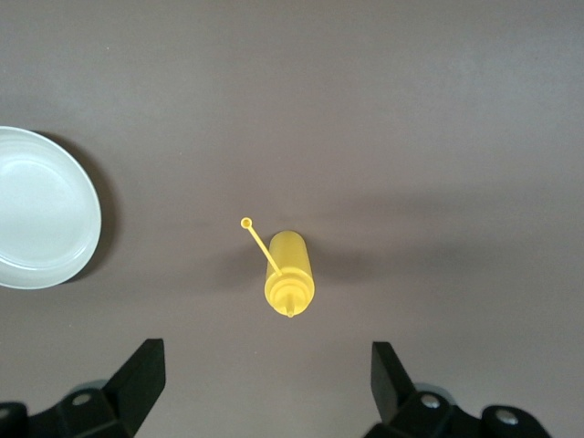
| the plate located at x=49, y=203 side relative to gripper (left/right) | left |
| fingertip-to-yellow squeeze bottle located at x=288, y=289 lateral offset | right by 7 millimetres |
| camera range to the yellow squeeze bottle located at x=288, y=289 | 320 millimetres |
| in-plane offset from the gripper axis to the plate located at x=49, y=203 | left by 293 millimetres; up by 49 millimetres |
